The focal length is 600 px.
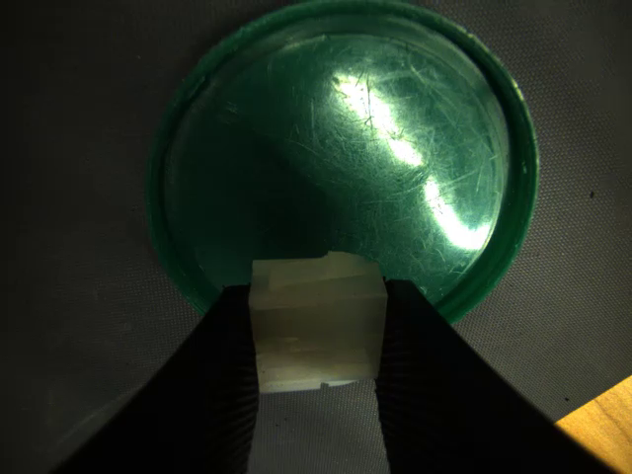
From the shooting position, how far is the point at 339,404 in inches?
7.59

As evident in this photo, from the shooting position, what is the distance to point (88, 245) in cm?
16.1

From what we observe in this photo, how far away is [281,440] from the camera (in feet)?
0.650

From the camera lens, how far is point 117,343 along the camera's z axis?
17.6 centimetres

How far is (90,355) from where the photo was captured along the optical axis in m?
0.178

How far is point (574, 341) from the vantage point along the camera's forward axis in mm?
185

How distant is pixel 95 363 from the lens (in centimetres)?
17.9

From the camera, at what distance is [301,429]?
19.6 centimetres

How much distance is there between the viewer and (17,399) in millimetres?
183
